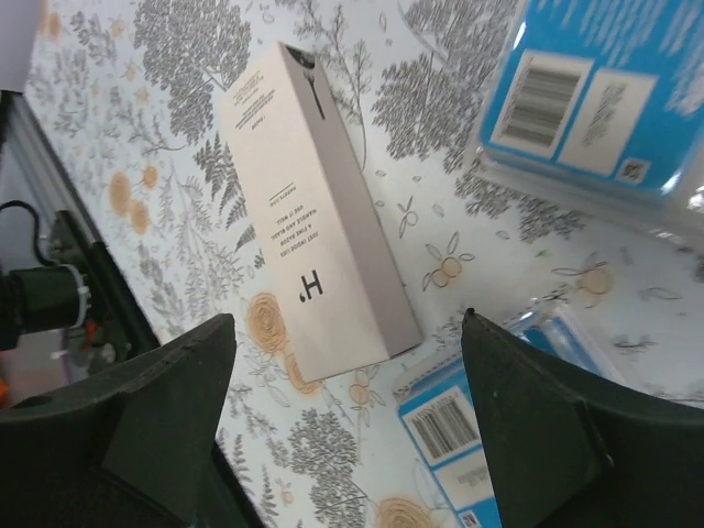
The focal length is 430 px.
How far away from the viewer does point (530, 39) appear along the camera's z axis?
15.5cm

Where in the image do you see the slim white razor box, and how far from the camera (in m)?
(314, 209), 0.206 m

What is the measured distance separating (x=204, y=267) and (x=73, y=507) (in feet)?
0.873

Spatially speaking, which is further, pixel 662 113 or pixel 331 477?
pixel 331 477

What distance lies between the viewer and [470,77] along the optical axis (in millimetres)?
191

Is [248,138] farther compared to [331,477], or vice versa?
[331,477]

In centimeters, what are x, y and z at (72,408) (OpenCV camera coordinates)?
(-4.6, 2.3, 7.0)

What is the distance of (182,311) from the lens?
1.126 feet

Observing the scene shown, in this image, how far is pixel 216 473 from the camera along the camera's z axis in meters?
0.338

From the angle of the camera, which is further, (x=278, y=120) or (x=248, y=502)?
(x=248, y=502)

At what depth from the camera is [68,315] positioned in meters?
0.410

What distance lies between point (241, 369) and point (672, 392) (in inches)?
9.68

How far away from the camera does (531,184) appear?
17.8 centimetres

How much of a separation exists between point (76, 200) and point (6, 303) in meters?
0.135

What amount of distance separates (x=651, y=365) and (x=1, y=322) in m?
0.453

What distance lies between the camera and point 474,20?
188 mm

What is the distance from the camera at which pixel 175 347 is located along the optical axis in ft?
0.364

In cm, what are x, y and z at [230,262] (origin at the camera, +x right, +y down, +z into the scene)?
(-8.5, -0.4, 30.2)
